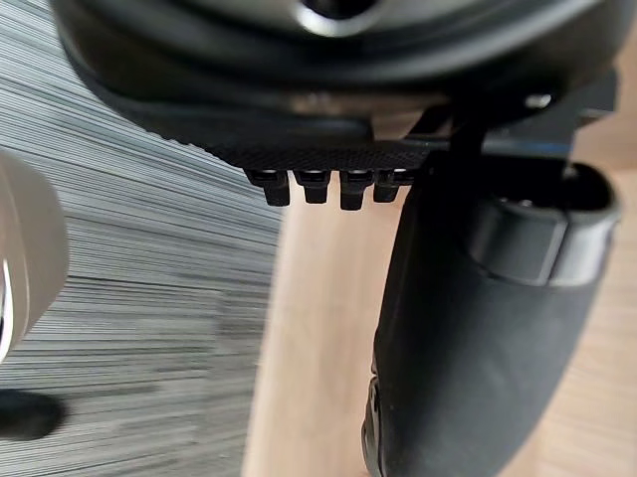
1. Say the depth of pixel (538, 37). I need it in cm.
It's 4.3 cm away.
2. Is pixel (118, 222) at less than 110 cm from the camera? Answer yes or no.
yes
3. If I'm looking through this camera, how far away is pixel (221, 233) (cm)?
Looks like 64.9 cm.
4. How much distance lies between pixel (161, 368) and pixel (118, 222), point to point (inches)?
About 11.3 in.
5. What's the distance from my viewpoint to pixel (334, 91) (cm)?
The depth is 4.7 cm.
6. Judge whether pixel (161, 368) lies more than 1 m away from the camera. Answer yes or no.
no
